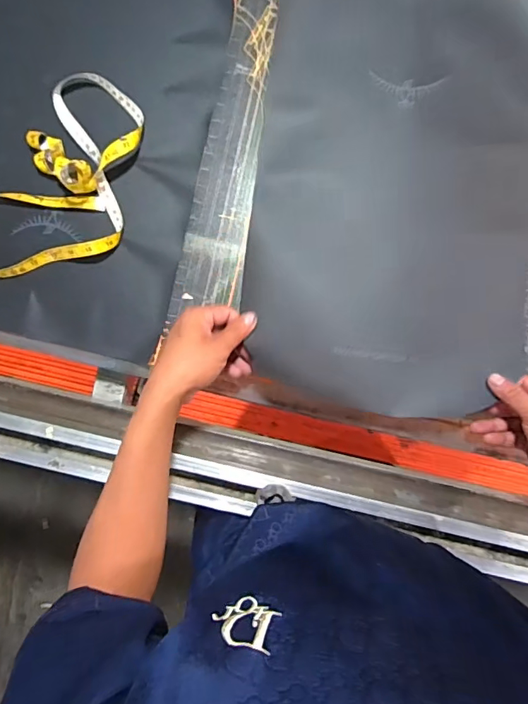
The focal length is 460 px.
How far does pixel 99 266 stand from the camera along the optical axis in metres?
0.552

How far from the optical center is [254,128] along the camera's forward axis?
559mm

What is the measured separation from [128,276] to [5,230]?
161mm

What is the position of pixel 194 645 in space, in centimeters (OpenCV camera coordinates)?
(-4.0, 16.6, 25.9)

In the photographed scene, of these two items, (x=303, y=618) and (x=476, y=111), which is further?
(x=476, y=111)

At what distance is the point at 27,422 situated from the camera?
0.534 m

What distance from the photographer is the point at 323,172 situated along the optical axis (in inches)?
21.38

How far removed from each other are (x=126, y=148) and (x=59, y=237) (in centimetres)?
13.5

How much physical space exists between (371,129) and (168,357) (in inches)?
13.97

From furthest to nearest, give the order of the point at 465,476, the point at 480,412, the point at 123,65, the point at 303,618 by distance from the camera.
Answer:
1. the point at 465,476
2. the point at 123,65
3. the point at 480,412
4. the point at 303,618

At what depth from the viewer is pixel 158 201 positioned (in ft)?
1.821

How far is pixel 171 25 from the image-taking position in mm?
565

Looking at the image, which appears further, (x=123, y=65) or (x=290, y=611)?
(x=123, y=65)

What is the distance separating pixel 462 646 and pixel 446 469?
569mm

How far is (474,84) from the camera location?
542mm

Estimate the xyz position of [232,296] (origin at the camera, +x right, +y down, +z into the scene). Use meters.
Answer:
(-0.038, -0.066, 0.554)

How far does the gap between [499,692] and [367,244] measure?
1.393ft

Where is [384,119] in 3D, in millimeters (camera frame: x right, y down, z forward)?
(140, -271, 544)

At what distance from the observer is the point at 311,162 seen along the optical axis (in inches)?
21.42

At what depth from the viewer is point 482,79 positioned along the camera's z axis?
54.1 centimetres

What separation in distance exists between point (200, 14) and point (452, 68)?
0.304 m

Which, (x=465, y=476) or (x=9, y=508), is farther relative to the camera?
(x=9, y=508)

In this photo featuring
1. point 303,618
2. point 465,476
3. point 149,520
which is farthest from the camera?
point 465,476
